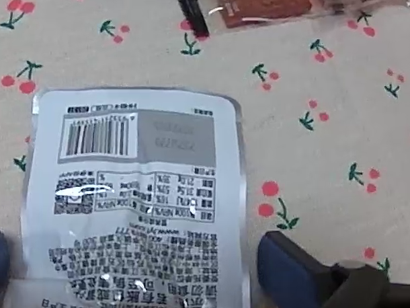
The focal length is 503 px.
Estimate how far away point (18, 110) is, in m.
0.187
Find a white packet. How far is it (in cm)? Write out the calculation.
Pixel: (132, 227)
Edge pixels: (20, 235), (246, 235)
Span in pixels = 246 - 20 = 226 px
True span ≈ 7.5 cm
Depth = focal length * true span / span in pixels = 503 * 7.5 / 226 = 16.7 cm
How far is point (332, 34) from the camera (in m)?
0.208
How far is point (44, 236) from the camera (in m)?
0.160
